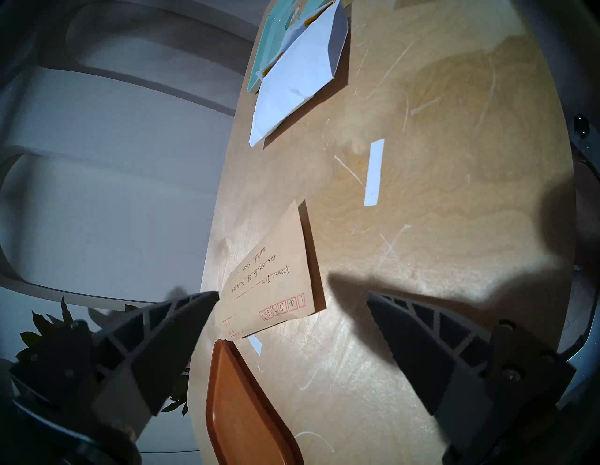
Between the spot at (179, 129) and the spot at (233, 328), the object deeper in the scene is the spot at (179, 129).
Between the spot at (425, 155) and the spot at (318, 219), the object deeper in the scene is the spot at (318, 219).
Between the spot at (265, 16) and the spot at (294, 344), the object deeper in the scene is the spot at (265, 16).
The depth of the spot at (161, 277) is 141.5 centimeters.
